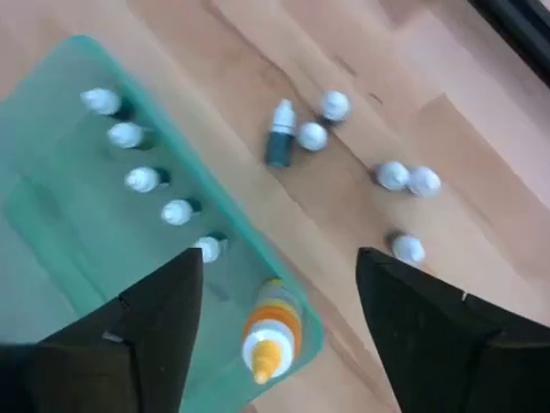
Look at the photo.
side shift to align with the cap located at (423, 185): right by 96 mm
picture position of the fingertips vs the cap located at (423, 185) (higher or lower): lower
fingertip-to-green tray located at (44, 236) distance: 284 mm
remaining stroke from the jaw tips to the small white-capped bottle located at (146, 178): 155 mm
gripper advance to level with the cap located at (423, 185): 124 mm
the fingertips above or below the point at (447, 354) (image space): above
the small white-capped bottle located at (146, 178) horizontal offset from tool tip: left by 85 mm
